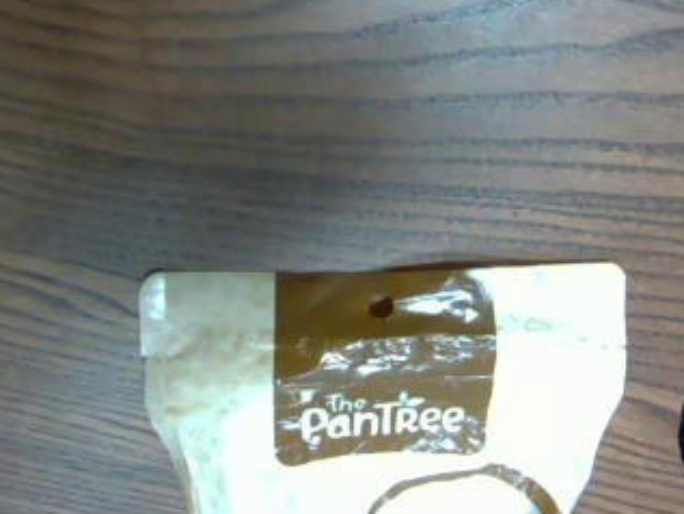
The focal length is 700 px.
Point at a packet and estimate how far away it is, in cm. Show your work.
Location: (380, 402)
Endpoints: (149, 411), (617, 401)
Apparent size = √((617 − 149)² + (411 − 401)²) = 468 px
Real size ≈ 15.4 cm
Depth = focal length × real size / apparent size = 700 × 15.4 / 468 = 23.0 cm
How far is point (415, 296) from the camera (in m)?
0.222
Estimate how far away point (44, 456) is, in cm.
24.5
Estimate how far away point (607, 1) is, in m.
0.202
